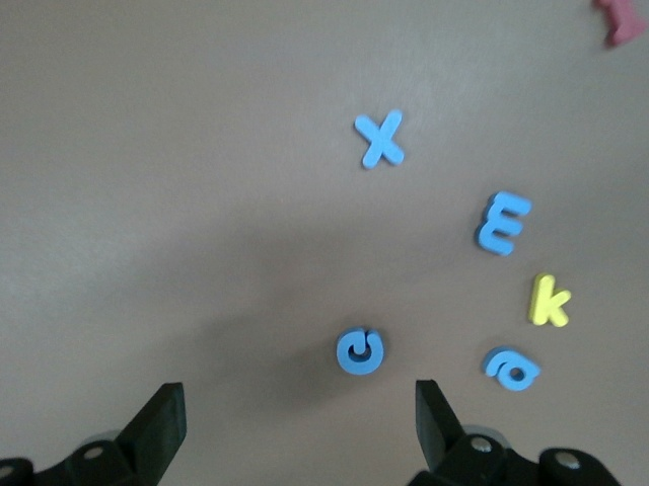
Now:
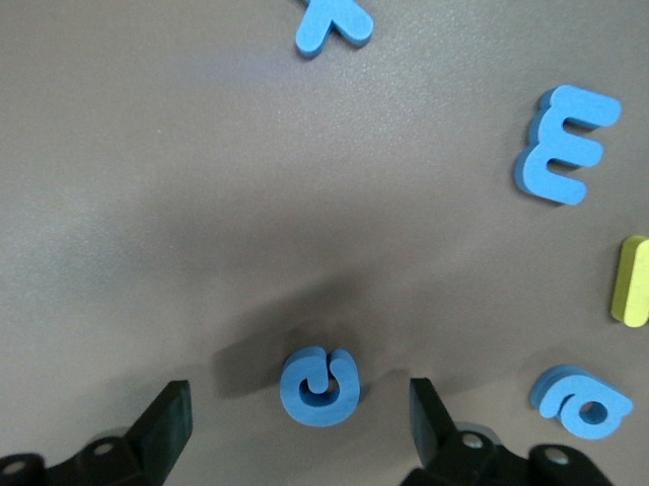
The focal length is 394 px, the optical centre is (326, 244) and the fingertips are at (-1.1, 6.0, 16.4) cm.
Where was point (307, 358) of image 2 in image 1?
[354, 333]
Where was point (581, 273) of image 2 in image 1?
[511, 293]
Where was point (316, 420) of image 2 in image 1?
[356, 370]
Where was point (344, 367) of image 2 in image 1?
[375, 340]
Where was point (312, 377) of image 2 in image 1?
[356, 344]
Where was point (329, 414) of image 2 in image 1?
[364, 367]
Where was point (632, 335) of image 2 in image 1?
[538, 329]
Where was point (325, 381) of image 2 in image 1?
[363, 347]
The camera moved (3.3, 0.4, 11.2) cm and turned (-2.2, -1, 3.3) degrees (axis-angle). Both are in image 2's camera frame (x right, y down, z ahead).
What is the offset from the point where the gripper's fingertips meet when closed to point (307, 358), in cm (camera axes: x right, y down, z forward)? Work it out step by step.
Match in image 1: (354, 333)
Lens distortion: small
Corrected for the turn = (354, 333) rotated by (2.2, 1, -3.3) degrees = (365, 315)
Disparity in x = 365 - 307 = 58 px
Pixels from centre = 365 - 326 = 39 px
Depth = (focal length * move right - pixels from centre * move ahead) / disparity = (394 * 3.3 - 39 * 11.2) / 58 = (1300.2 - 436.8) / 58 = 863.4 / 58 = 14.9 cm
Right of the camera = (x - centre x) * depth / focal length = (307 - 326) * 14.9 / 394 = -0.7 cm
Down from the camera = (y - centre y) * depth / focal length = (358 - 244) * 14.9 / 394 = 4.3 cm
Offset = (right, down, depth) - fingertips = (-0.7, 4.3, 14.9) - (-1.1, 6.0, 16.4) = (0.4, -1.7, -1.5) cm
Between the fingers? maybe
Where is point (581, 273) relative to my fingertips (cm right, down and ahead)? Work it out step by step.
Match in image 1: (511, 293)
Lens distortion: small
Corrected for the turn = (511, 293) rotated by (2.2, 1, -3.3) degrees = (521, 267)
Disparity in x = 521 - 581 = -60 px
Pixels from centre = 521 - 326 = 195 px
Depth = (focal length * move right - pixels from centre * move ahead) / disparity = (394 * 3.3 - 195 * 11.2) / (-60) = (1300.2 - 2184) / (-60) = -883.8 / (-60) = 14.7 cm
Right of the camera = (x - centre x) * depth / focal length = (581 - 326) * 14.7 / 394 = 9.5 cm
Down from the camera = (y - centre y) * depth / focal length = (273 - 244) * 14.7 / 394 = 1.1 cm
Offset = (right, down, depth) - fingertips = (9.5, 1.1, 14.7) - (-1.1, 6.0, 16.4) = (10.6, -4.9, -1.7) cm
Between the fingers? no
